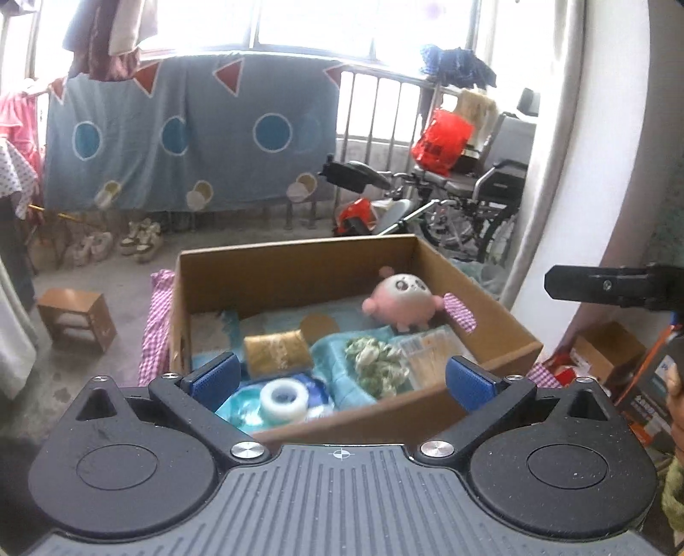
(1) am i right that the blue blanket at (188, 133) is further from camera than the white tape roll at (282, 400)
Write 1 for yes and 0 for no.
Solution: 1
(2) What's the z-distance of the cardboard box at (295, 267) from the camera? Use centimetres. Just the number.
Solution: 45.2
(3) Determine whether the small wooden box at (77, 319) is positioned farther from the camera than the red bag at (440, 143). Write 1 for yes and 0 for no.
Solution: 0
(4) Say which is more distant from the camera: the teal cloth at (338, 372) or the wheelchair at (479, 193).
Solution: wheelchair
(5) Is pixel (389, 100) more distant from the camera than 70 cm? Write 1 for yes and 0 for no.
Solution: 1
